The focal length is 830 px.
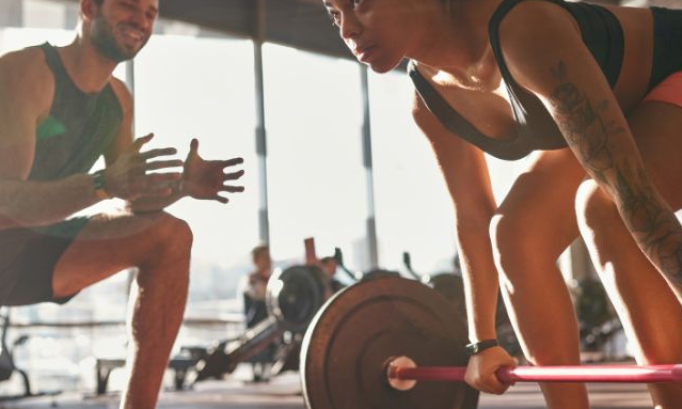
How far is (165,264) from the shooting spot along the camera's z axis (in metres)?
1.92

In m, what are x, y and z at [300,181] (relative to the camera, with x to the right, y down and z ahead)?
(-0.37, -0.21, 7.60)

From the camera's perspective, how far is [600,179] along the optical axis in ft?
3.70

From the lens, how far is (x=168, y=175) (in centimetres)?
160

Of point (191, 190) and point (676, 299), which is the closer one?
point (676, 299)

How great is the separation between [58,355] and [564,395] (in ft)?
18.3

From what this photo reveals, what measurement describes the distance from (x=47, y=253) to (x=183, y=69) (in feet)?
17.7

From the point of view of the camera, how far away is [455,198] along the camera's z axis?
1.67 metres

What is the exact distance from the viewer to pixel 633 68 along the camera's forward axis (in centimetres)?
134

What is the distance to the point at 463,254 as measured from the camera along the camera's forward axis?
1.66 metres

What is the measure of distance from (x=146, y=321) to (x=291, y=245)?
552cm

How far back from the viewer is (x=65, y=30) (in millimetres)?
7047

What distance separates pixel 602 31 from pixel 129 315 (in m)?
1.23

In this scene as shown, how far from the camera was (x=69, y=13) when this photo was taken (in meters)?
7.05

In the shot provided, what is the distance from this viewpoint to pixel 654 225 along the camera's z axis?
1.06m

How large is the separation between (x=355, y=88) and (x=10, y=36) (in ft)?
10.4

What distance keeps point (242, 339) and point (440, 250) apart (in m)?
3.40

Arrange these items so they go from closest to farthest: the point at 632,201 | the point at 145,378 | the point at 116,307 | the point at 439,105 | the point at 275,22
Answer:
the point at 632,201 < the point at 439,105 < the point at 145,378 < the point at 116,307 < the point at 275,22

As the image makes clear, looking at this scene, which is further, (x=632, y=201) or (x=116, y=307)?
(x=116, y=307)

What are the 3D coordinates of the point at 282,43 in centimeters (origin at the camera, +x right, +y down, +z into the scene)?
(-55, -153, 789)

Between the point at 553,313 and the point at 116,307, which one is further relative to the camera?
the point at 116,307

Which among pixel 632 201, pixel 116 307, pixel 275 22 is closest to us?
pixel 632 201

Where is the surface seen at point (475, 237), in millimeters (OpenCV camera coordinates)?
(268, 66, 1637)
